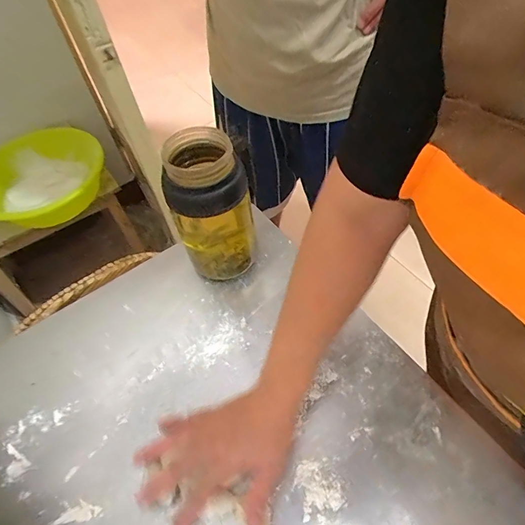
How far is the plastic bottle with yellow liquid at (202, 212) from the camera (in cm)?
50.1
